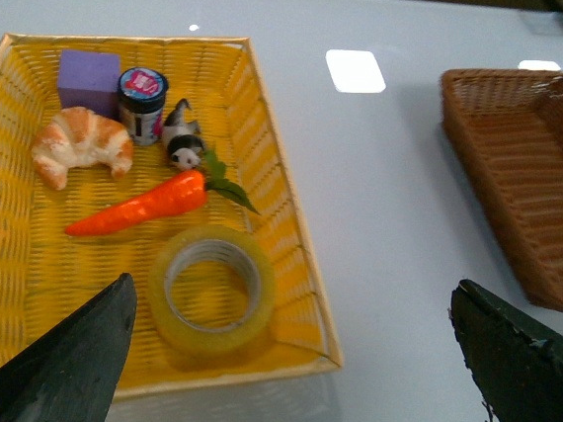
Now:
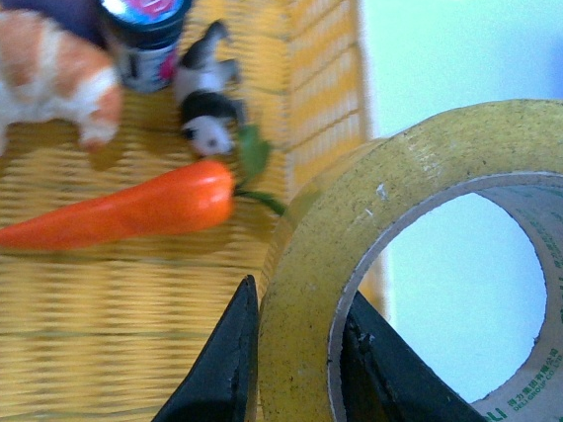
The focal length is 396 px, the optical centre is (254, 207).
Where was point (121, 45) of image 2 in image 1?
[132, 114]
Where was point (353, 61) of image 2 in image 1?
[262, 107]
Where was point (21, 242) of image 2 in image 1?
[83, 230]
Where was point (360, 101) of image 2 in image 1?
[269, 125]
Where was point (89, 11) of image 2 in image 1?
[111, 103]
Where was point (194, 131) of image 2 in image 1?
[178, 157]
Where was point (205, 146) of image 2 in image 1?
[186, 163]
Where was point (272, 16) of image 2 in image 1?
[214, 96]
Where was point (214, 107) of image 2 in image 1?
[188, 142]
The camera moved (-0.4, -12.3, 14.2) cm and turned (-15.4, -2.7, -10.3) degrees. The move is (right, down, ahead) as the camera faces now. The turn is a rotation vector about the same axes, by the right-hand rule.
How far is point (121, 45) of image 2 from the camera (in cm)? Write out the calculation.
Match in image 1: (132, 114)
Lens distortion: small
With the camera's turn undone = (132, 114) rotated by (15.4, 2.7, 10.3) degrees = (170, -28)
Parallax in y = -28 − 45 = -73 px
Pixels from centre = -28 − 207 = -235 px
Depth = (focal length × move down − pixels from centre × move ahead) / parallax = (396 × (-12.3) − (-235) × 14.2) / (-73) = (-4870.8 − (-3337)) / (-73) = -1533.8 / (-73) = 21.0 cm
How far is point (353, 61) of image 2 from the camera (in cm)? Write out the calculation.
Match in image 1: (262, 107)
Lens distortion: small
With the camera's turn undone = (262, 107) rotated by (15.4, 2.7, 10.3) degrees = (313, -12)
Parallax in y = -12 − 61 = -73 px
Pixels from centre = -12 − 207 = -219 px
Depth = (focal length × move down − pixels from centre × move ahead) / parallax = (396 × (-12.3) − (-219) × 14.2) / (-73) = (-4870.8 − (-3109.8)) / (-73) = -1761 / (-73) = 24.1 cm
